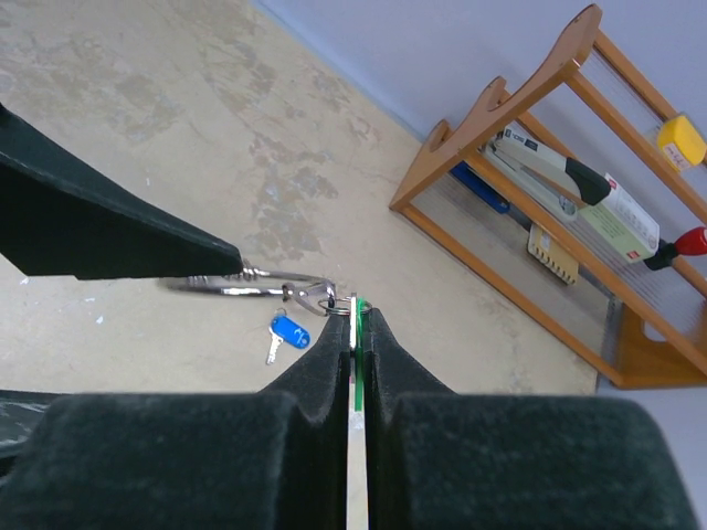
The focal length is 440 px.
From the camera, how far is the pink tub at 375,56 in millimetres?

not found

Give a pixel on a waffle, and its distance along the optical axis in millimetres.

no waffle in view

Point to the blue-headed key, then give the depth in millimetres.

288,330, 481 millimetres

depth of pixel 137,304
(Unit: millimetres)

roughly 425 millimetres

